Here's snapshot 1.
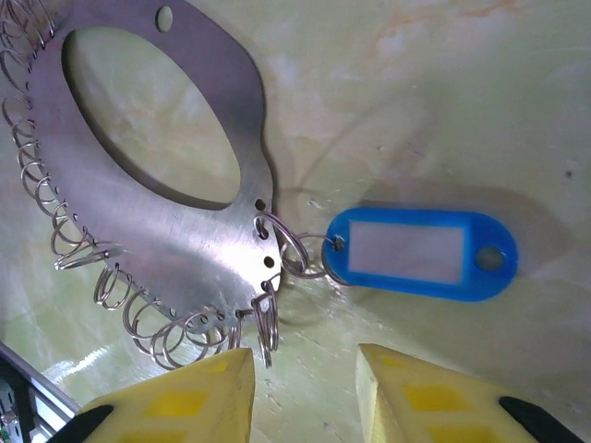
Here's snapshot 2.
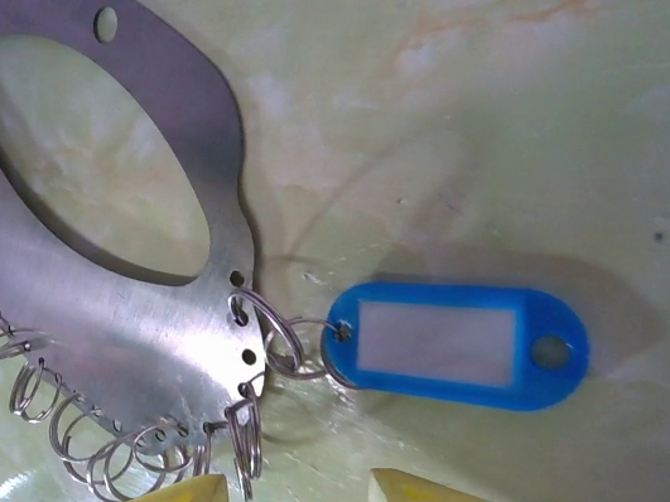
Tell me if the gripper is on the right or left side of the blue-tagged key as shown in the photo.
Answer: left
